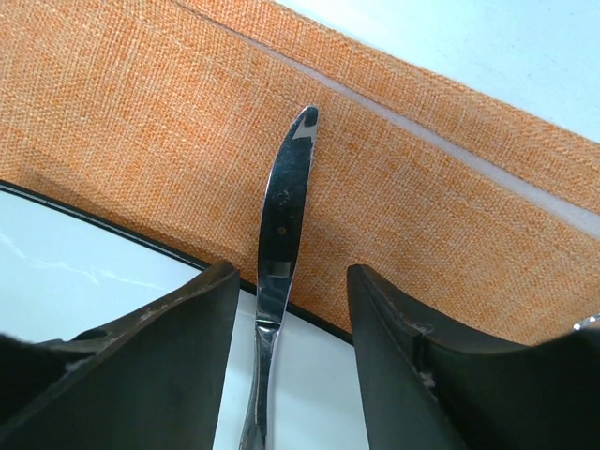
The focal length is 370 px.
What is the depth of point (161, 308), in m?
0.091
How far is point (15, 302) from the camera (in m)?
0.167
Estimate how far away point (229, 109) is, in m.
0.147
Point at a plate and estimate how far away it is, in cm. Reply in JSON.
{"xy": [76, 272], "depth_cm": 16.2}
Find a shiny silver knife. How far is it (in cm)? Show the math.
Pixel: (288, 178)
Endpoints: (257, 275), (292, 280)
Apparent span = sqrt((292 - 257)^2 + (280 - 275)^2) = 35 px
Physical span ≈ 1.5 cm
Depth = focal length * physical span / apparent span = 370 * 1.5 / 35 = 15.9 cm
